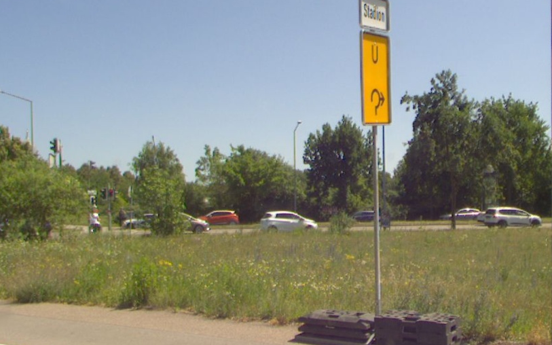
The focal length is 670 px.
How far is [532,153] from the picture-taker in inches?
2787

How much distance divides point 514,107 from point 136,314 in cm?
6872

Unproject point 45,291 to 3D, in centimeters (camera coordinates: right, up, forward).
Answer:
(-372, -186, 1111)

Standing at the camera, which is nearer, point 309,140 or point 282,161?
point 309,140

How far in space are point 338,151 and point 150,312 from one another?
59.6 m

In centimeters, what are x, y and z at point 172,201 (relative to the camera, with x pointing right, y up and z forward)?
(-497, -136, 3302)

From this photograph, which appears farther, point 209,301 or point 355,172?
point 355,172

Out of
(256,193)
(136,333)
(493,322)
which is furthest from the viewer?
(256,193)

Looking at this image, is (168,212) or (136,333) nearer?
(136,333)

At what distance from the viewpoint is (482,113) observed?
4437 centimetres

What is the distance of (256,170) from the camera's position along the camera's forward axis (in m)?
68.4

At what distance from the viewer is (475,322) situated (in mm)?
6817

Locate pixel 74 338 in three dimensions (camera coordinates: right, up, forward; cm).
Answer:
(-235, -187, 796)

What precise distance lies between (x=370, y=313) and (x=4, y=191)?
21.9 meters

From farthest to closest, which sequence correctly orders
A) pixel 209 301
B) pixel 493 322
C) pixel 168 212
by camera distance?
pixel 168 212 > pixel 209 301 > pixel 493 322

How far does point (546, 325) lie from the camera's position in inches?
259

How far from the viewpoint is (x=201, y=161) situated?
7160 centimetres

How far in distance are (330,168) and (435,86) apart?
24599 mm

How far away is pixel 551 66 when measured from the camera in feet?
20.3

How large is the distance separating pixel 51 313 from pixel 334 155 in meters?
59.3

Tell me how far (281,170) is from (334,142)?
31.6 feet

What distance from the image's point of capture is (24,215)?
28.7 metres

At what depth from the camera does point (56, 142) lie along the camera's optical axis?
1783 inches
